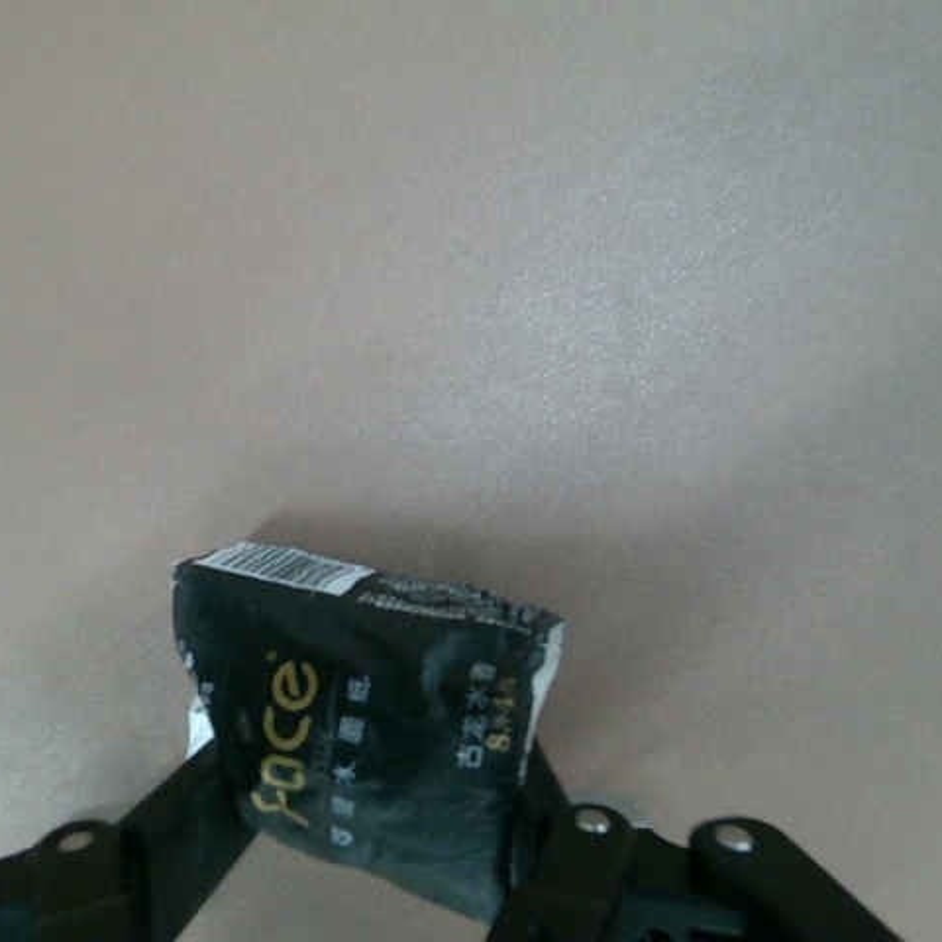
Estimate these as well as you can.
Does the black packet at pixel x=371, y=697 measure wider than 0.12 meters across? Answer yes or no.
No.
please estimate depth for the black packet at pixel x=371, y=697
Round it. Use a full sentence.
Relative to the camera, the black packet at pixel x=371, y=697 sits at a depth of 4 inches.
